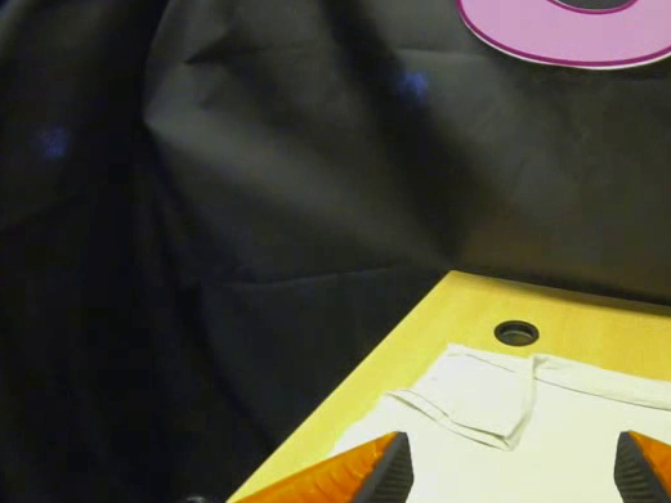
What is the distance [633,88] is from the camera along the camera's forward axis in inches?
8.87

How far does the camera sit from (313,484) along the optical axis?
0.10 m

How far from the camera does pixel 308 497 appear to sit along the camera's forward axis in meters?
0.09

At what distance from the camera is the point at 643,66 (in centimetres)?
21.2

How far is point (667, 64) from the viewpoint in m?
0.20

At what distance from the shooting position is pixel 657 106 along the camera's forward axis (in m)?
0.22

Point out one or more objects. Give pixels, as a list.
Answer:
- cuffs (469, 390)

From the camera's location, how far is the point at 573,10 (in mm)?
220
